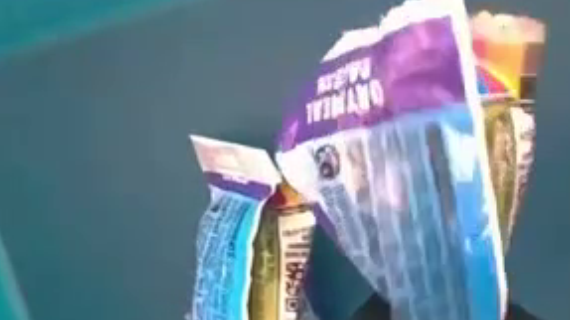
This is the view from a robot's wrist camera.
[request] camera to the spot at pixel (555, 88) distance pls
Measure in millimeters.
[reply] 129
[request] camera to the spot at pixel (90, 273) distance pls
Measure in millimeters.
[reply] 169
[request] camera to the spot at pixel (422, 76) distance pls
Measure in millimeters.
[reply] 84
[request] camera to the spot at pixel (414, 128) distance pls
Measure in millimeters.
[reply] 84
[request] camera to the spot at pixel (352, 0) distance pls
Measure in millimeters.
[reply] 141
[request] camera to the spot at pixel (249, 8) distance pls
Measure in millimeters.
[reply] 149
